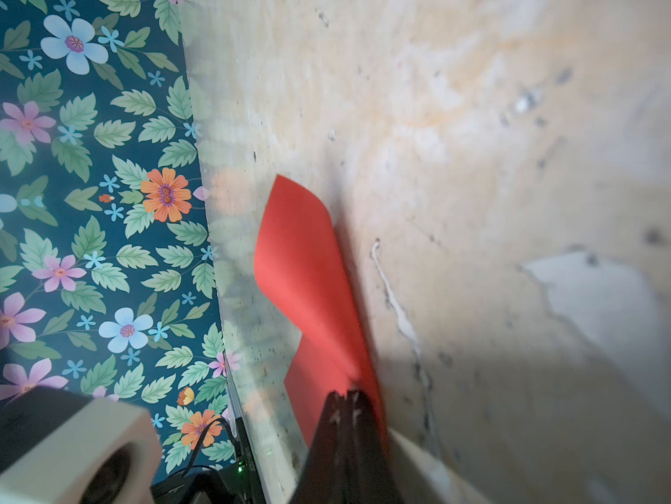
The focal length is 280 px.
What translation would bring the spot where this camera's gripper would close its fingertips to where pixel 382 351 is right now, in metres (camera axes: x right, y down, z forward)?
(0.012, -0.022, -0.015)

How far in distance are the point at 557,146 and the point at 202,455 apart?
0.88 metres

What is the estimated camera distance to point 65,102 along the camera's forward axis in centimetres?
51.4

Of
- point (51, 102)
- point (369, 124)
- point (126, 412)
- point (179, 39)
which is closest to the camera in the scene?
point (369, 124)

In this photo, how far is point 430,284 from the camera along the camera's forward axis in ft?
0.20

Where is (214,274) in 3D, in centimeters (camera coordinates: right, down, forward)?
(-25.9, 4.6, 61.3)

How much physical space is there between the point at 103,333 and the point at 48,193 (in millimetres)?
268

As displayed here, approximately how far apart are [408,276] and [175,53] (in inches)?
28.51

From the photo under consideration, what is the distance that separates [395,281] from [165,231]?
2.156 feet

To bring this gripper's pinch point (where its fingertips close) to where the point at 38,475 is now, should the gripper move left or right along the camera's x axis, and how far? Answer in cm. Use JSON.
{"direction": "left", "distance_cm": 7.8}

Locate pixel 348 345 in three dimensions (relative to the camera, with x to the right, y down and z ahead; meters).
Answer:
(0.004, 0.025, 0.083)

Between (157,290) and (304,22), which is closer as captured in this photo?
(304,22)

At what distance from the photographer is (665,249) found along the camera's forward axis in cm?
3.1

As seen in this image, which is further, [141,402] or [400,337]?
[141,402]

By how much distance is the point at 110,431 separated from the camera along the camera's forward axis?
3.51 inches

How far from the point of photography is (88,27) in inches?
20.23

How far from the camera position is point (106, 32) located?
0.53 metres

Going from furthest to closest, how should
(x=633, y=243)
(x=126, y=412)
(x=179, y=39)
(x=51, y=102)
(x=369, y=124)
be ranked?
(x=179, y=39) > (x=51, y=102) > (x=126, y=412) > (x=369, y=124) > (x=633, y=243)

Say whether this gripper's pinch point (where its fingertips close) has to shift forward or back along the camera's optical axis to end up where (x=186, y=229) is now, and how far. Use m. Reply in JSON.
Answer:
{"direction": "forward", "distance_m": 0.527}

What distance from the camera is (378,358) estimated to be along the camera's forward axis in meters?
0.08

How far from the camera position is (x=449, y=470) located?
0.212 ft

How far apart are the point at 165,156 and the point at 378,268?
65.7cm

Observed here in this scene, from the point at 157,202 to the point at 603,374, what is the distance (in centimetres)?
70.0

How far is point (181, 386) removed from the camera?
2.170 ft

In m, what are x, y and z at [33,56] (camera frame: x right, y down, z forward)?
(-0.527, -0.317, 0.491)

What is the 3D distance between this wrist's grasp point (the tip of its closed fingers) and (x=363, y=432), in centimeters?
2.5

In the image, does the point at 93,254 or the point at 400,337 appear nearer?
the point at 400,337
